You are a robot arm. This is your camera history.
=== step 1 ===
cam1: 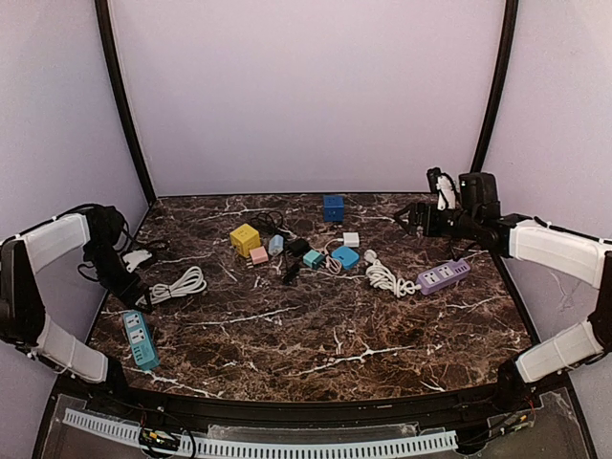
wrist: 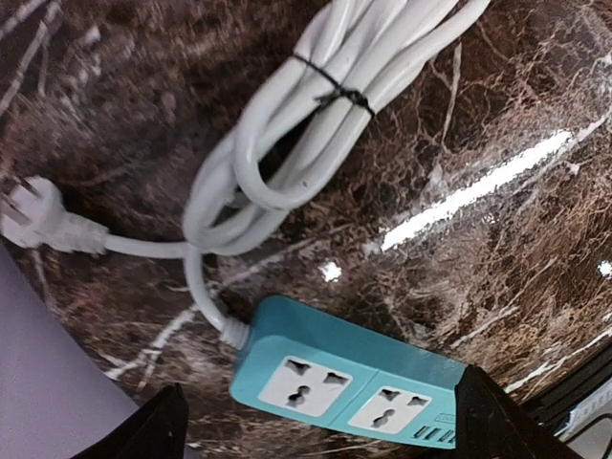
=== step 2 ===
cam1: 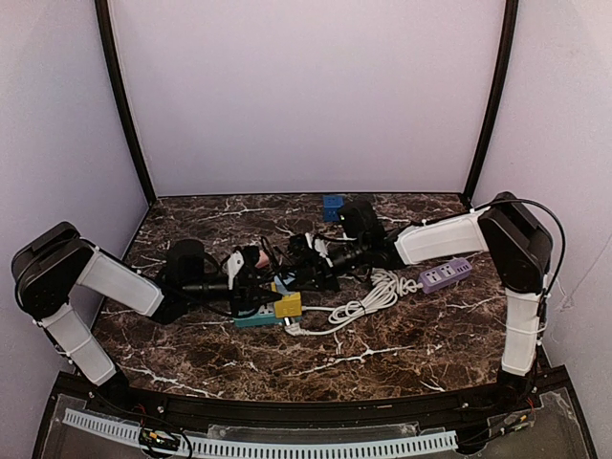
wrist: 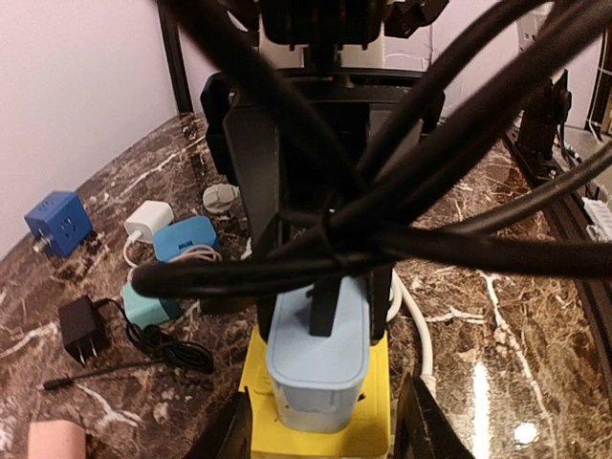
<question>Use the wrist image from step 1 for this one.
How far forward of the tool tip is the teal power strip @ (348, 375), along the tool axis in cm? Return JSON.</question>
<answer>{"value_cm": 3.5}</answer>
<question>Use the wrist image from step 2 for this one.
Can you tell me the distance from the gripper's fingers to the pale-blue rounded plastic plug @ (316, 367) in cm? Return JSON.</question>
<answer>{"value_cm": 2.3}</answer>
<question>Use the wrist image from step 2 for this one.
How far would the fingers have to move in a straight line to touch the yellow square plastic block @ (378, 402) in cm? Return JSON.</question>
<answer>{"value_cm": 3.1}</answer>
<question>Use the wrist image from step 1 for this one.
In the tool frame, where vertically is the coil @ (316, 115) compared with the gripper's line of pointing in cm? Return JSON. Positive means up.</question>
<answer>{"up_cm": 8.0}</answer>
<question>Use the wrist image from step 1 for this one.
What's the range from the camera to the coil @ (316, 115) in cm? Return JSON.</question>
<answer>{"value_cm": 9.9}</answer>
